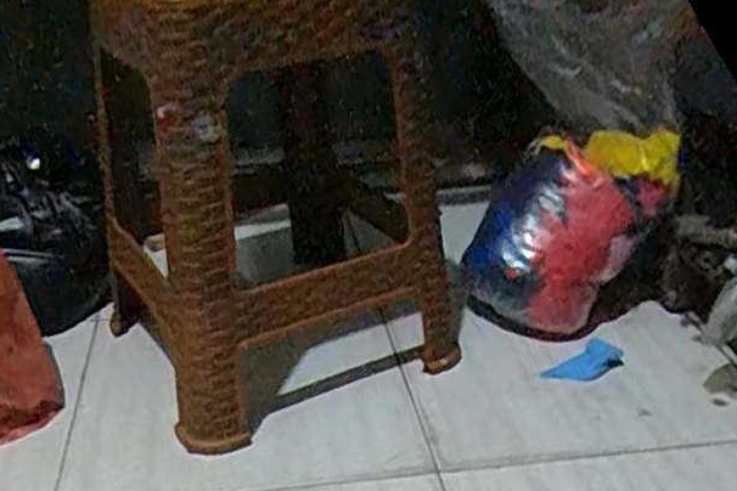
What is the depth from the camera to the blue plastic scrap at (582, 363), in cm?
102.9
